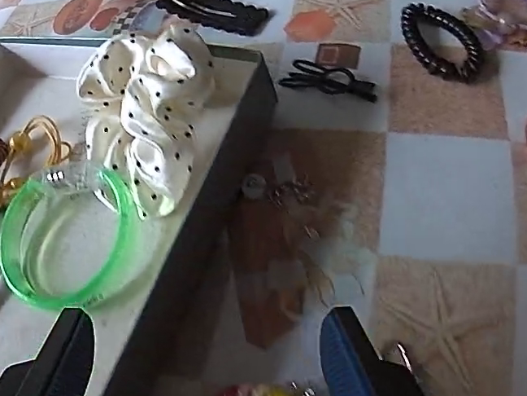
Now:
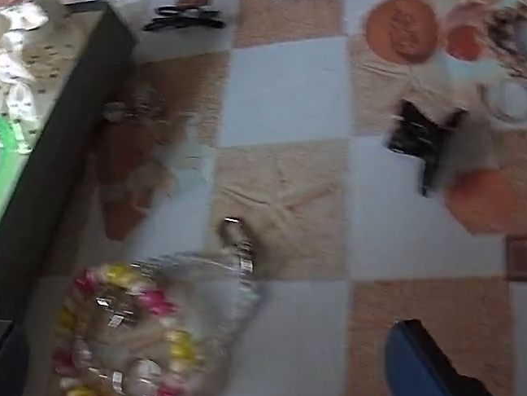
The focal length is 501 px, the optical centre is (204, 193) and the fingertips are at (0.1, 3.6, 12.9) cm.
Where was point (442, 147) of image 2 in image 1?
out of view
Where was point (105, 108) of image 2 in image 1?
[244, 181]
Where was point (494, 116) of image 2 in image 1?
out of view
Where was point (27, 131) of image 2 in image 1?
[147, 196]
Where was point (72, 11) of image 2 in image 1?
[213, 55]
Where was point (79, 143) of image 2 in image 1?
[216, 221]
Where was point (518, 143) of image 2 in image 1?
out of view
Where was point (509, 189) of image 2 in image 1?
out of view
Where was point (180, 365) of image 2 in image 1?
out of view
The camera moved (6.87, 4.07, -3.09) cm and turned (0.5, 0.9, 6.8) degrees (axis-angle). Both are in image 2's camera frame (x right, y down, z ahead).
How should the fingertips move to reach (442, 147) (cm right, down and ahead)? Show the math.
Match in image 1: out of view, so can't triangulate
Depth by eye ~ 18.4 cm
Right of the camera ~ 9.5 cm
Down from the camera ~ -1.8 cm
Offset = (right, down, depth) - fingertips = (9.5, -1.8, 18.4) - (0.1, 3.6, 12.9) = (9.4, -5.4, 5.5) cm
Between the fingers? no
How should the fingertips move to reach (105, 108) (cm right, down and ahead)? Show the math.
Match in image 1: (244, 181)
Lens distortion: small
Corrected for the turn = (244, 181) rotated by (-0.5, -0.9, -6.8) degrees = (235, 181)
Shift in x = 235 - 105 = 130 px
Pixels from centre = 235 - 204 = 31 px
Depth = (focal length * move right - pixels from centre * move ahead) / shift = (501 * 6.87 - 31 * (-3.09)) / 130 = (3441.87 - (-95.79)) / 130 = 3537.66 / 130 = 27.2 cm
Right of the camera ~ -5.5 cm
Down from the camera ~ -4.7 cm
Offset = (right, down, depth) - fingertips = (-5.5, -4.7, 27.2) - (0.1, 3.6, 12.9) = (-5.6, -8.3, 14.3) cm
Between the fingers? no
